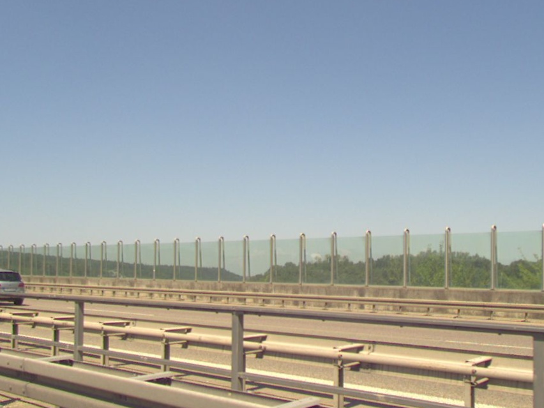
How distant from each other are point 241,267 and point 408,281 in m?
10.3

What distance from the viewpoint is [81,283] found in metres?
45.1

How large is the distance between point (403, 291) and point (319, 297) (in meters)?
4.63

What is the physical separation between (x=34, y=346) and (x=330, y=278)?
19946mm

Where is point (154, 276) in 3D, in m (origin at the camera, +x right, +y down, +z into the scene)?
(-7.34, 4.40, 39.69)

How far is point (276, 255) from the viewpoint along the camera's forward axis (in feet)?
108

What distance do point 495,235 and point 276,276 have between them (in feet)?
38.8

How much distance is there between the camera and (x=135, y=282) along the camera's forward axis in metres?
41.1

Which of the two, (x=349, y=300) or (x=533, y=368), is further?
(x=349, y=300)

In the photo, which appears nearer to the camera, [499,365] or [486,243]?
[499,365]

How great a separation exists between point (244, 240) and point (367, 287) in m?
8.40

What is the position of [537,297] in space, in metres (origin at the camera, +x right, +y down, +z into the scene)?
(9.92, 3.40, 23.38)

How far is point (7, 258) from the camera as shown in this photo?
53352mm

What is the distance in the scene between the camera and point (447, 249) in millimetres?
26295

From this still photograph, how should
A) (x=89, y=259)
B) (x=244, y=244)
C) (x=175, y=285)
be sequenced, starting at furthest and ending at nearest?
(x=89, y=259) > (x=175, y=285) > (x=244, y=244)

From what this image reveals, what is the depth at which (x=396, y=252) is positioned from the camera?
2782cm

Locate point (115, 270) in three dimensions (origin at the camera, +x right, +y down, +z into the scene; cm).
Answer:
(-1033, 432, 4219)

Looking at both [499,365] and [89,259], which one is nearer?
[499,365]

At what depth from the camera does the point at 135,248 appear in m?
41.2

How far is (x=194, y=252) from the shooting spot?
122ft

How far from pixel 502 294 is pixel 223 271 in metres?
16.4

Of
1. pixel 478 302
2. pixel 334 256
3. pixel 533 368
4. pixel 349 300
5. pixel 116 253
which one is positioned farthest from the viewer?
pixel 116 253

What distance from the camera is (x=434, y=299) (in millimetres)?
26206
